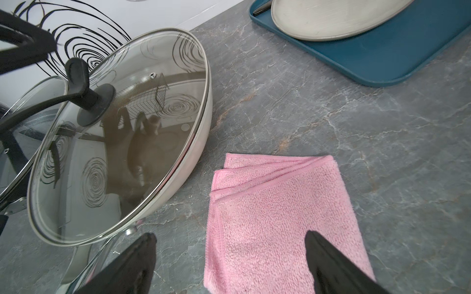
Operator: Quick one: lateral offset from the jaws to the black handle? Report lengths in m.
Robot: For the black handle: 0.181 m left.
Operator: How far is the pink fuzzy cloth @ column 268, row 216 from the end effector fingertips? Report lengths in m.
Robot: About 0.103 m.
Operator: Question for the scene: gripper goes 0.3 m ahead in its facing direction — is the black handle still beyond it? Write 1 for yes and 0 for no.
Robot: 0
